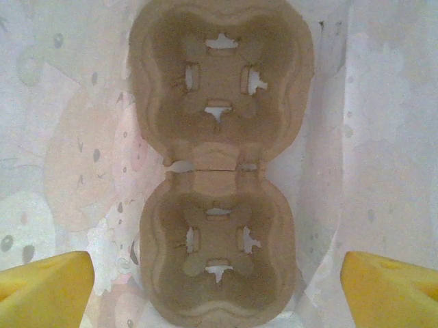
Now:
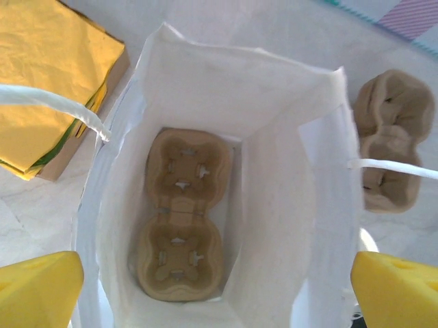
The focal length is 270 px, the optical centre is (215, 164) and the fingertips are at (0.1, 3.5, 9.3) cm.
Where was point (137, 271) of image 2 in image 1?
[144, 279]
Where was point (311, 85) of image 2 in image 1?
out of view
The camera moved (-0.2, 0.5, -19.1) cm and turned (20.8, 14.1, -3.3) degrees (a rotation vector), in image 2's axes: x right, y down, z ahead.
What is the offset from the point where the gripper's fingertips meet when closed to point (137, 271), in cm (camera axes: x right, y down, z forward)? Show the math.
In image 1: (144, 279)
Lens distortion: small
Corrected for the turn = (144, 279) rotated by (-20.8, -14.1, 3.3) degrees = (17, 443)
Disparity in y = 443 - 271 = 172 px
Pixels from centre = 443 - 164 = 279 px
Depth = (focal length × move down - pixels from centre × move ahead) / disparity = (270 × 0.5 - 279 × (-19.1)) / 172 = (135 - (-5328.9)) / 172 = 5463.9 / 172 = 31.8 cm
Right of the camera = (x - centre x) × depth / focal length = (137 - 215) × 31.8 / 270 = -9.2 cm
Down from the camera = (y - centre y) × depth / focal length = (271 - 164) × 31.8 / 270 = 12.6 cm
From the fingertips = (right, down, depth) - fingertips = (-9.2, 12.6, 31.8) - (0.1, 3.5, 9.3) = (-9.3, 9.1, 22.5) cm
Between the fingers? no
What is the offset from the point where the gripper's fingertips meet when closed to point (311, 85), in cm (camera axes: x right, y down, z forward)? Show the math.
In image 1: out of view, so can't triangulate
Depth by eye ≈ 18.2 cm
Right of the camera = (x - centre x) × depth / focal length = (311 - 215) × 18.2 / 270 = 6.5 cm
Down from the camera = (y - centre y) × depth / focal length = (85 - 164) × 18.2 / 270 = -5.3 cm
From the fingertips = (right, down, depth) - fingertips = (6.5, -5.3, 18.2) - (0.1, 3.5, 9.3) = (6.4, -8.8, 8.9) cm
Between the fingers? no
